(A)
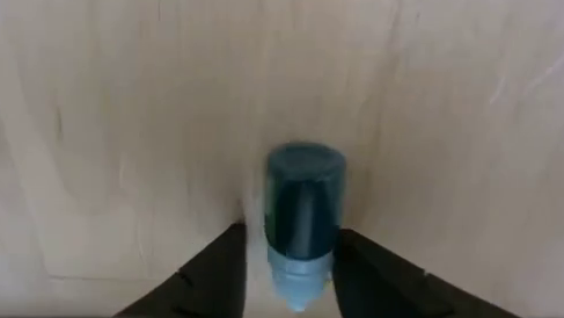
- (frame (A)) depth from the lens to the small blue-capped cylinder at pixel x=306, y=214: 0.090m
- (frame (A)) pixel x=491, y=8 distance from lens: 0.088m
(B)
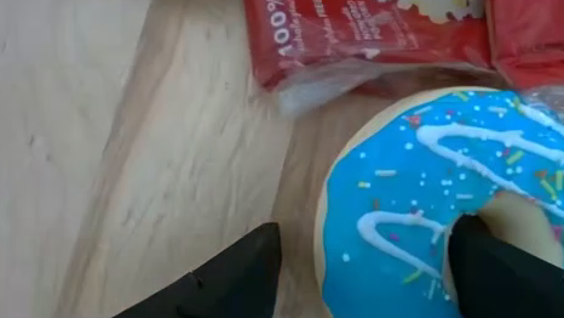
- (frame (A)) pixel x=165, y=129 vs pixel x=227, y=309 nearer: pixel x=227, y=309
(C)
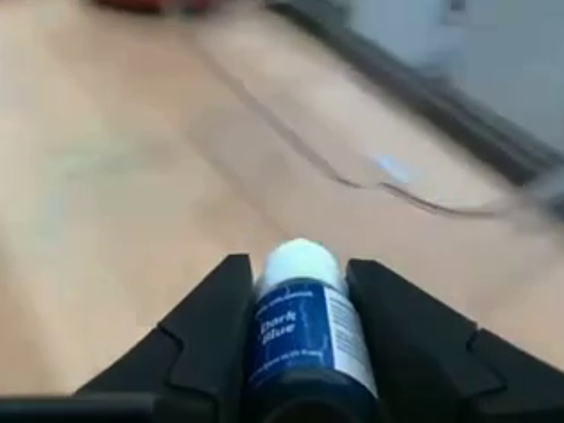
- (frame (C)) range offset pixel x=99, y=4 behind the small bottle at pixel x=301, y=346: 0.459m
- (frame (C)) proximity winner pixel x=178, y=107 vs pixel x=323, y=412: pixel x=323, y=412
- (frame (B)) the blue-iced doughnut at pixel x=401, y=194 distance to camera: 0.081m
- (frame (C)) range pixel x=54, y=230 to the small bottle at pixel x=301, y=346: 0.295m
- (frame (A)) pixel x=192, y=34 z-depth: 0.083m
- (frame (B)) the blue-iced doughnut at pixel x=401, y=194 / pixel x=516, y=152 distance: 0.029m
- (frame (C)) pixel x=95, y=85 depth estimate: 0.444m
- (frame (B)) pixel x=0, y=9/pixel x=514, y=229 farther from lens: pixel x=0, y=9
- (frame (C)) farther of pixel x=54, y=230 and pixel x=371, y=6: pixel x=371, y=6
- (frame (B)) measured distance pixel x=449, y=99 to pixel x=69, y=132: 0.094m
